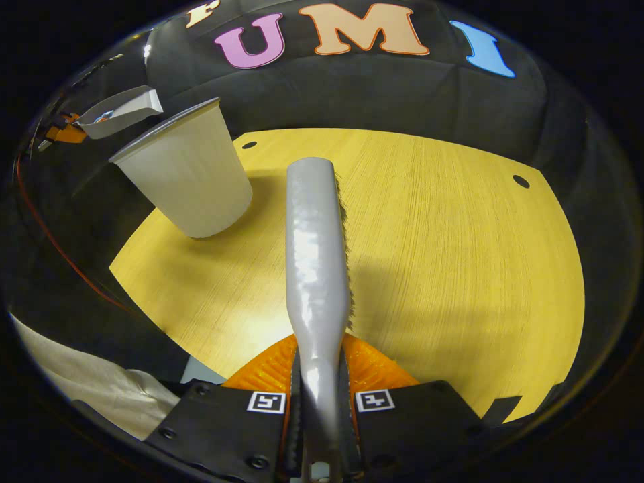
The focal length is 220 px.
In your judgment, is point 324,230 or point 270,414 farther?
point 324,230

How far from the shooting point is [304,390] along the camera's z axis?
82mm

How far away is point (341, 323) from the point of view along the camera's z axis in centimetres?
10.1

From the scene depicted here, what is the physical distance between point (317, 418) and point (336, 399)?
0.60 inches

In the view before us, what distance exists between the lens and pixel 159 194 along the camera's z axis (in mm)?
223

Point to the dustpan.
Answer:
[120,111]

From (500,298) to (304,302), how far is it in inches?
9.69

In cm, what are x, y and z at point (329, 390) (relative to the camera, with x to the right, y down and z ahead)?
(0.4, 7.9, 8.2)

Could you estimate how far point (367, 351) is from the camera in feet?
0.352

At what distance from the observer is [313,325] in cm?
9.8

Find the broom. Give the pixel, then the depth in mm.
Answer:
[314, 248], 114 mm

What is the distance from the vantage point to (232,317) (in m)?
0.231

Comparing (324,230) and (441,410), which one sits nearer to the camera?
(441,410)

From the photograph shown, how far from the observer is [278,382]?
8.1cm

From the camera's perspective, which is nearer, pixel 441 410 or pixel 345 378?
pixel 441 410

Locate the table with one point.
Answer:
[459, 268]

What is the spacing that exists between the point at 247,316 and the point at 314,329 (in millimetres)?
164

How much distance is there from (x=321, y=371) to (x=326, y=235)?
7.9 centimetres

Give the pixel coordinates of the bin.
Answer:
[191, 181]

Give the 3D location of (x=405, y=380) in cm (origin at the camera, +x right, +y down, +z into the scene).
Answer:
(4.1, 7.3, 8.0)

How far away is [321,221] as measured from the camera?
0.121 m
